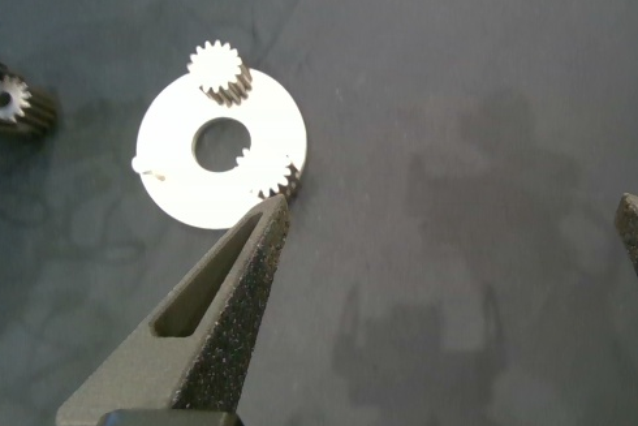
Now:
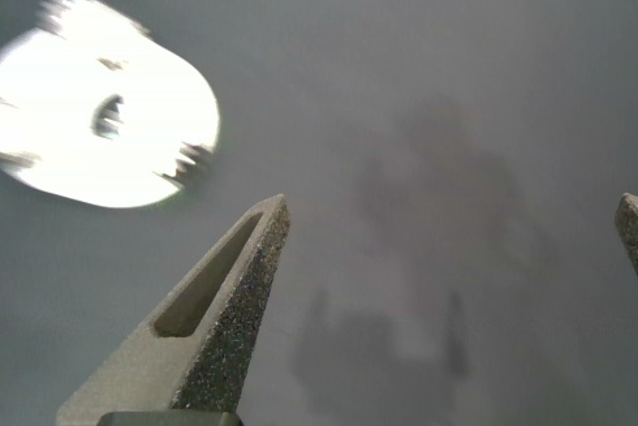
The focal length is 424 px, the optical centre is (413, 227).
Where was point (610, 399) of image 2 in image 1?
out of view
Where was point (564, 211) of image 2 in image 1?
out of view
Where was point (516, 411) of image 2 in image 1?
out of view
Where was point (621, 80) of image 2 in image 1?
out of view
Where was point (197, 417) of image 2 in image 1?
on the gripper
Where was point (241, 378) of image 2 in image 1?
on the gripper
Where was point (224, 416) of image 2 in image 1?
on the gripper
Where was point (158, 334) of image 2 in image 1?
on the gripper
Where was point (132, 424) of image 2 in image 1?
on the gripper
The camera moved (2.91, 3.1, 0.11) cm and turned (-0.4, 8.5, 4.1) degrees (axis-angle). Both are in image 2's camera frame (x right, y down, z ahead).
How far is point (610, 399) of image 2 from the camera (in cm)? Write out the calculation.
In image 1: out of view, so can't triangulate
Estimated depth: about 34.2 cm
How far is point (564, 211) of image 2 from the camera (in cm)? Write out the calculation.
In image 1: out of view, so can't triangulate
Estimated depth: about 36.3 cm
